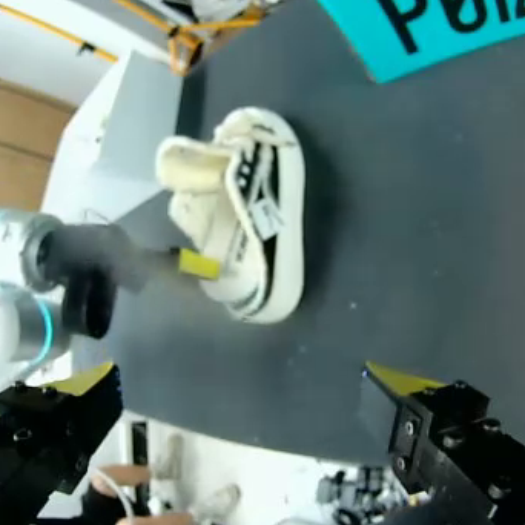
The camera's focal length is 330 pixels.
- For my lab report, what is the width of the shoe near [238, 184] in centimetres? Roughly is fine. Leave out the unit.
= 12
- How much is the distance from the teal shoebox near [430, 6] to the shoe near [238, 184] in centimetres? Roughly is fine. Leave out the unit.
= 26
